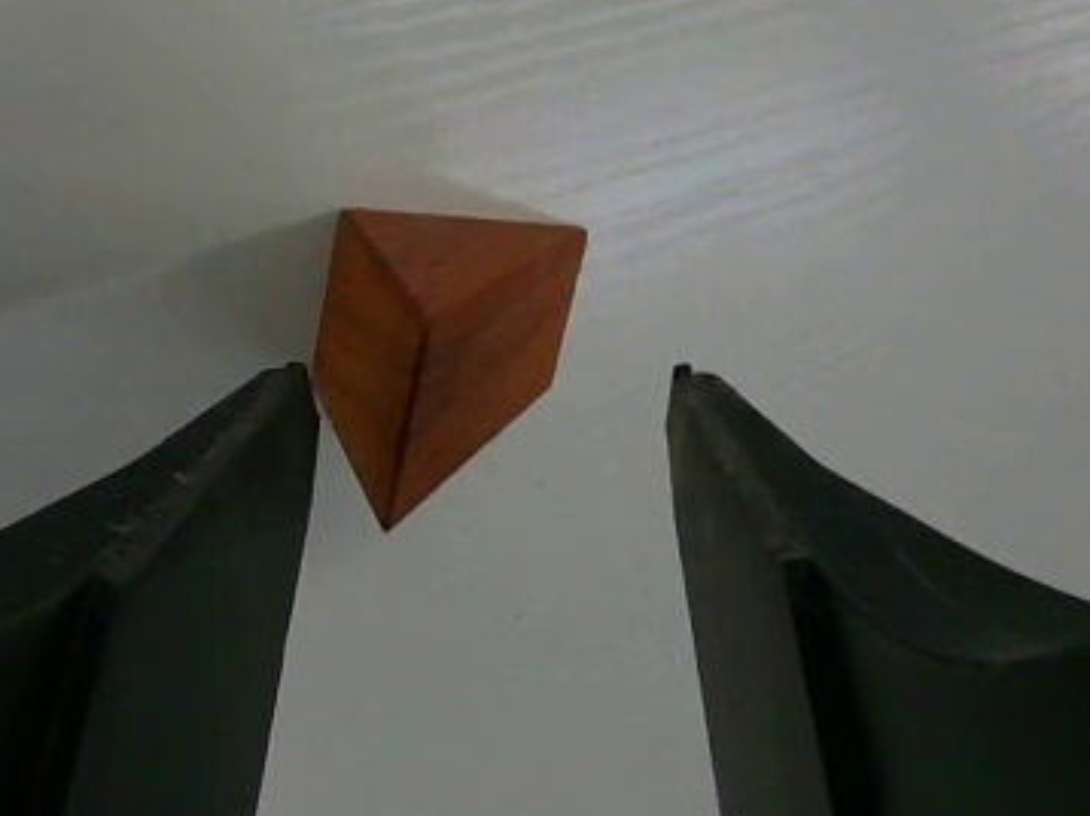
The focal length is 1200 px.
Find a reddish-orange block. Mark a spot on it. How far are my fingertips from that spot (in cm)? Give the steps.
Where the fingertips would meet: at (484, 400), depth ≈ 14.9 cm
Reddish-orange block: at (449, 309), depth ≈ 15.2 cm
Ahead = object depth - fingertip depth = 15.2 - 14.9 = 0.3 cm
Right of the fingertips ≈ -0.5 cm
Down from the fingertips ≈ -1.1 cm
Total distance = sqrt(ahead^2 + right^2 + down^2) = sqrt(0.3^2 + (-0.5)^2 + (-1.1)^2) = 1.2 cm
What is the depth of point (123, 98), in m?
0.160
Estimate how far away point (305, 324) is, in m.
0.182
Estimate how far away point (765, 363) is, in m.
0.220
